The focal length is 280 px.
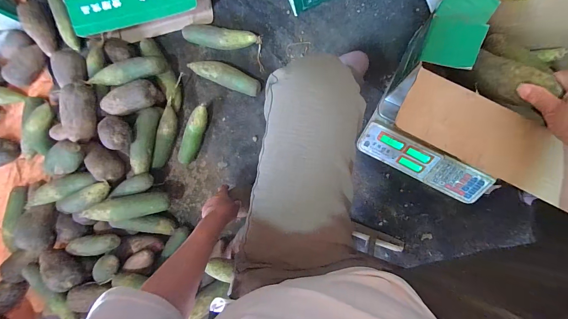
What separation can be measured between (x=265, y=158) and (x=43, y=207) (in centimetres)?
74.7

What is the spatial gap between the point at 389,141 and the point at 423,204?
0.199 meters

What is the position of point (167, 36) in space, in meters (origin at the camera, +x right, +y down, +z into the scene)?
(-0.336, -0.358, 0.832)

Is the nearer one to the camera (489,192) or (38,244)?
(489,192)

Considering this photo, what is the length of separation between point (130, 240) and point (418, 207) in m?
0.776

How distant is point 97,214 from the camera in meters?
0.701

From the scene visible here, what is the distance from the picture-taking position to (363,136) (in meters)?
0.703

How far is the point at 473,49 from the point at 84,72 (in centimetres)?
86.2

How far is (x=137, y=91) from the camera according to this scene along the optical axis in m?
0.709

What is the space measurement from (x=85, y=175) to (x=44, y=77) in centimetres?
34.5

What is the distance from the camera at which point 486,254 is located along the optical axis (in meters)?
0.446

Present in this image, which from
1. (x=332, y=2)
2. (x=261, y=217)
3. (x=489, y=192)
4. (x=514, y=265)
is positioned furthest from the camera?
(x=332, y=2)

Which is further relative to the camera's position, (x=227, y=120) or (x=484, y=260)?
(x=227, y=120)

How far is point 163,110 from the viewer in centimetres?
78.3

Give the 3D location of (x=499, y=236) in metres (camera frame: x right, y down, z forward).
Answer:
(0.536, 0.191, 0.668)

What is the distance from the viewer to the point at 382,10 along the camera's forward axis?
725 mm

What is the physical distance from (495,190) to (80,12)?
44.79 inches

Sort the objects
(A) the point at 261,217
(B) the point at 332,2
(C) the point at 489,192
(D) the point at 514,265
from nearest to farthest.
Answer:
(A) the point at 261,217 → (D) the point at 514,265 → (C) the point at 489,192 → (B) the point at 332,2

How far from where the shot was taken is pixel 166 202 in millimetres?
746

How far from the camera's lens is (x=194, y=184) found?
81.9 centimetres

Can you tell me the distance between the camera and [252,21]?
78.2cm

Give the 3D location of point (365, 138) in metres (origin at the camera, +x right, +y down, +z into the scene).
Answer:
(0.208, -0.054, 0.704)
